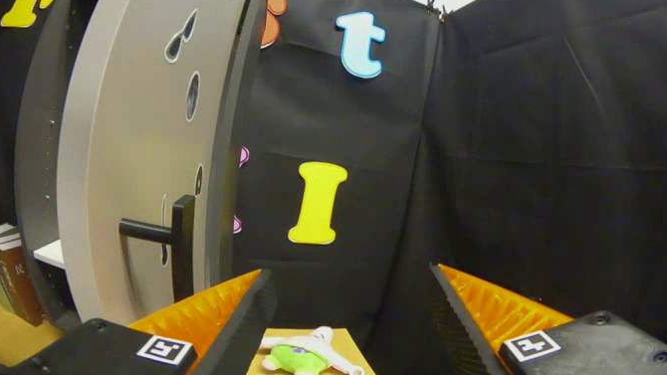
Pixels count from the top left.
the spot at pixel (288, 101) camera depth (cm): 96.9
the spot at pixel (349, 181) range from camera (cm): 111.8
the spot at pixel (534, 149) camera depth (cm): 74.7
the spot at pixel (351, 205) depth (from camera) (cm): 114.0
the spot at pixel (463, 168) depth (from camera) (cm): 100.0
